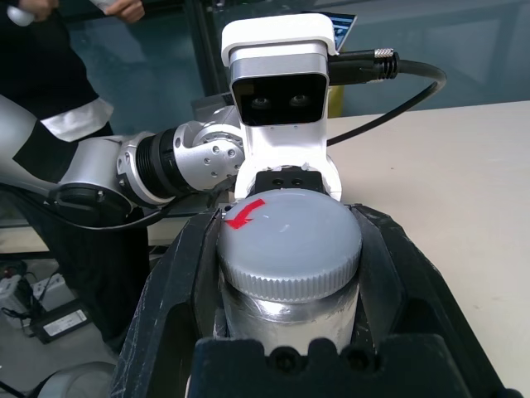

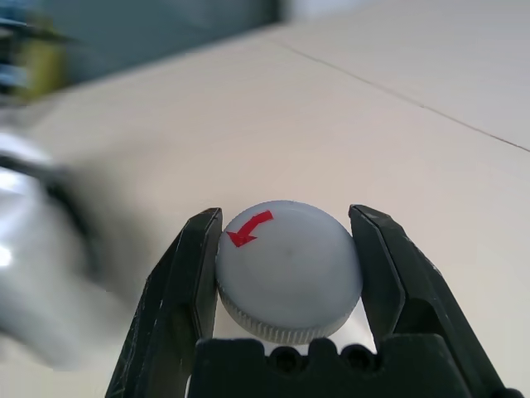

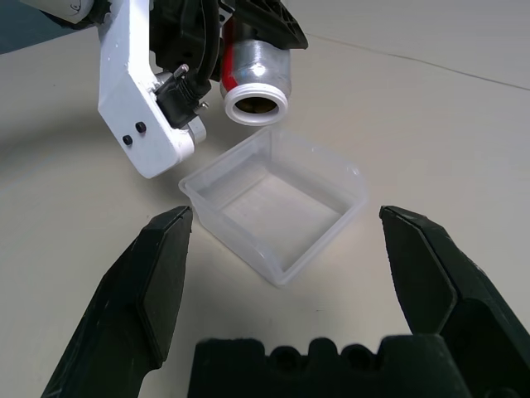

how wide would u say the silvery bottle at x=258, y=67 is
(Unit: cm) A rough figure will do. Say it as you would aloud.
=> five centimetres
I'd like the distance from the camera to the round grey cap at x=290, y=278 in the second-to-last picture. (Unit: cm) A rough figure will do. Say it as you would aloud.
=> ten centimetres
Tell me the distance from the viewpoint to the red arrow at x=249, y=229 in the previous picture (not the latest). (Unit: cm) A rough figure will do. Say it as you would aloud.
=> eleven centimetres
